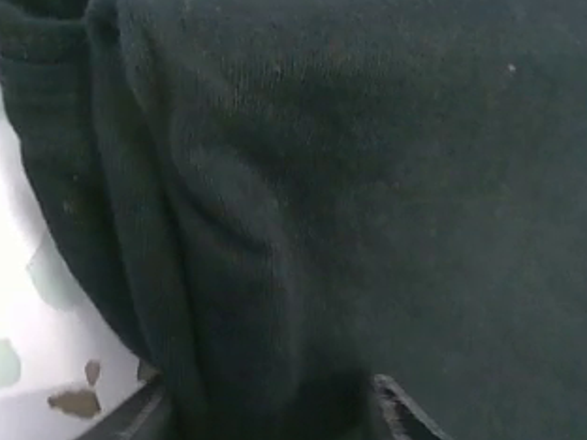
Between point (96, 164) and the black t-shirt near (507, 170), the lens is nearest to point (96, 164).
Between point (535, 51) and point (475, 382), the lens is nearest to point (535, 51).
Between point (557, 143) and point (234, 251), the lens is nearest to point (234, 251).
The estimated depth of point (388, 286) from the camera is 5.9 inches.
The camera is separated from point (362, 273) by 5.7 inches.
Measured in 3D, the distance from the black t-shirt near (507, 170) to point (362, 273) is 1.6 inches.
